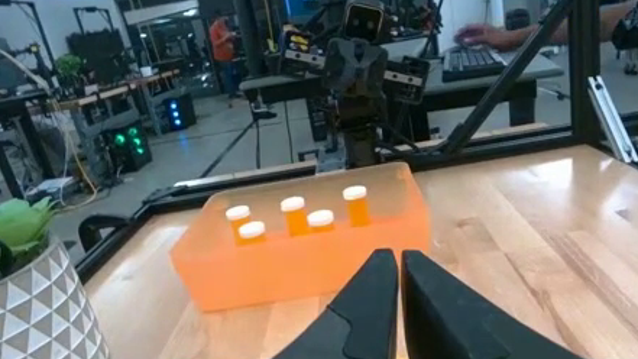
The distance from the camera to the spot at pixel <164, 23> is 5.12 m.
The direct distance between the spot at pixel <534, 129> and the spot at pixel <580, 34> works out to 0.17 m.
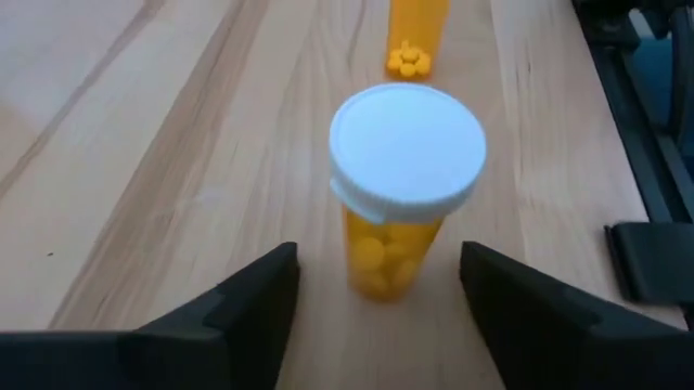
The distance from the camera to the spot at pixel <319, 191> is 0.11 m.
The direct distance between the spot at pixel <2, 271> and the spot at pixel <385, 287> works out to 0.11 m.
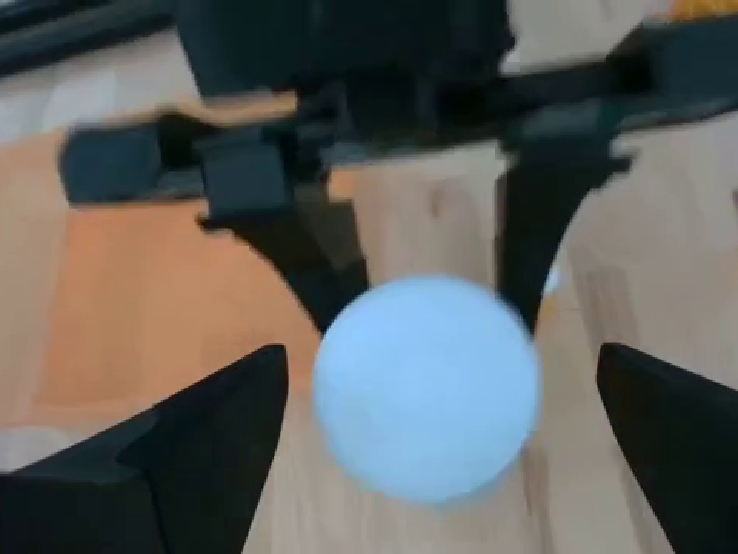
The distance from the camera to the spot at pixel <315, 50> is 0.10 m.
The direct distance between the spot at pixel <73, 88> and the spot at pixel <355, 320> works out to 0.47 m.
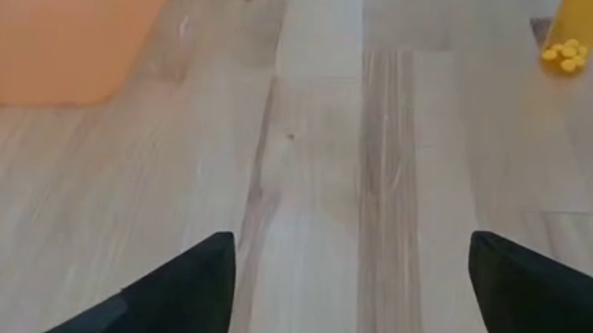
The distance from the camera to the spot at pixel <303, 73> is 0.25 m.
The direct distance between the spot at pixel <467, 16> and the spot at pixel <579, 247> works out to 0.15 m.
